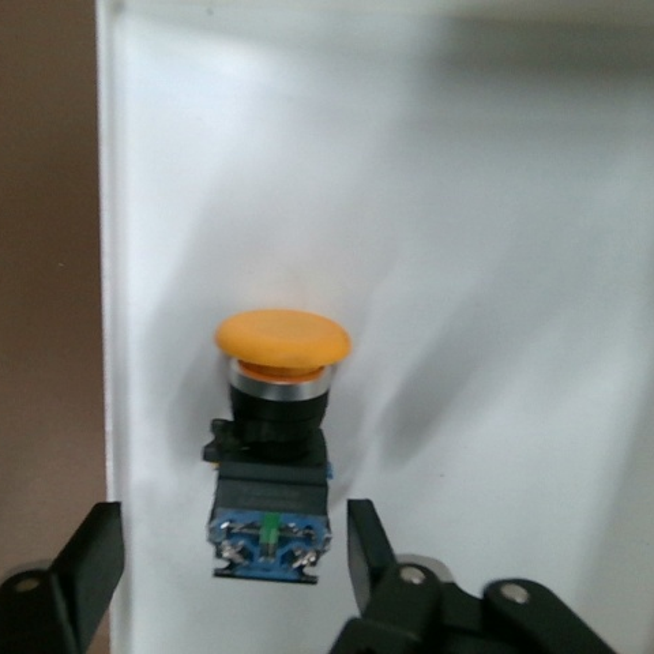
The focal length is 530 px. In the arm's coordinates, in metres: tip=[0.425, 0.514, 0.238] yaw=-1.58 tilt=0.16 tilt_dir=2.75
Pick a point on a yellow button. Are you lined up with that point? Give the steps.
Yellow button: pixel (275, 410)
Going straight down, the gripper lands at: (237, 503)
Gap right in the image ≈ 0.013 m
Gap up in the image ≈ 0.026 m
Image right, in the arm's axes = (cos(yaw), sin(yaw)) = (cos(-1.58), sin(-1.58)) = (-0.009, -1.000)
Image up, in the arm's axes = (-sin(yaw), cos(yaw)) = (1.000, -0.009)
Move = gap right · image right + gap up · image up = 0.013 · (-0.009, -1.000) + 0.026 · (1.000, -0.009) = (0.026, -0.013) m
Goal = tip + move = (0.425, 0.514) + (0.026, -0.013) = (0.451, 0.501) m
Length of the move = √(0.026² + (-0.013)²) = 0.029 m
Lined up (within 0.02 m)? 0.029 ≥ 0.02, so no
